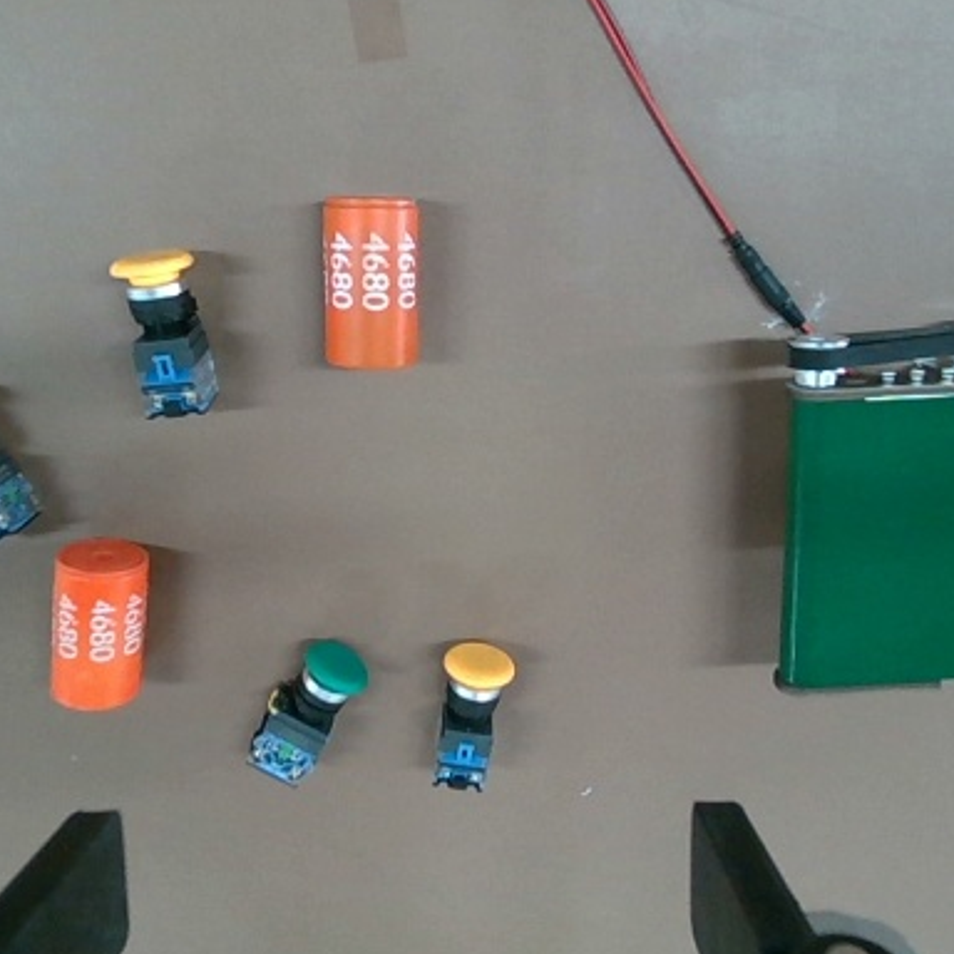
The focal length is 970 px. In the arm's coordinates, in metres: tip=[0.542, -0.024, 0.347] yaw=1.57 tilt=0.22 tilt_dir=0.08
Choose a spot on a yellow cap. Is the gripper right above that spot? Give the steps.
Yellow cap: at (150, 269)
Where the gripper would land: (441, 381)
Error right in the picture ≈ -0.132 m
Error up in the picture ≈ 0.066 m
Picture right, in the arm's axes = (cos(yaw), sin(yaw)) = (cos(1.57), sin(1.57)) = (0.001, 1.000)
Picture up, in the arm's axes = (-sin(yaw), cos(yaw)) = (-1.000, 0.001)
Move = error right · picture right + error up · picture up = -0.132 · (0.001, 1.000) + 0.066 · (-1.000, 0.001) = (-0.066, -0.132) m
New position = tip + move = (0.542, -0.024) + (-0.066, -0.132) = (0.476, -0.156) m
Length of the move = √((-0.066)² + (-0.132)²) = 0.148 m
Lined up (within 0.02 m)? 0.148 ≥ 0.02, so no
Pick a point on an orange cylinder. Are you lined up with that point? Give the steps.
Orange cylinder: at (371, 232)
Where the gripper would land: (441, 381)
Error right in the picture ≈ -0.029 m
Error up in the picture ≈ 0.080 m
Picture right, in the arm's axes = (cos(yaw), sin(yaw)) = (cos(1.57), sin(1.57)) = (0.001, 1.000)
Picture up, in the arm's axes = (-sin(yaw), cos(yaw)) = (-1.000, 0.001)
Move = error right · picture right + error up · picture up = -0.029 · (0.001, 1.000) + 0.080 · (-1.000, 0.001) = (-0.080, -0.029) m
New position = tip + move = (0.542, -0.024) + (-0.080, -0.029) = (0.462, -0.053) m
Length of the move = √((-0.080)² + (-0.029)²) = 0.085 m
Lined up (within 0.02 m)? 0.085 ≥ 0.02, so no
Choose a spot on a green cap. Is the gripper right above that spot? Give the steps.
Green cap: at (336, 667)
Where the gripper would land: (441, 381)
Error right in the picture ≈ -0.062 m
Error up in the picture ≈ -0.151 m
Picture right, in the arm's axes = (cos(yaw), sin(yaw)) = (cos(1.57), sin(1.57)) = (0.001, 1.000)
Picture up, in the arm's axes = (-sin(yaw), cos(yaw)) = (-1.000, 0.001)
Move = error right · picture right + error up · picture up = -0.062 · (0.001, 1.000) + (-0.151) · (-1.000, 0.001) = (0.151, -0.062) m
New position = tip + move = (0.542, -0.024) + (0.151, -0.062) = (0.693, -0.086) m
Length of the move = √(0.151² + (-0.062)²) = 0.163 m
Lined up (within 0.02 m)? 0.163 ≥ 0.02, so no
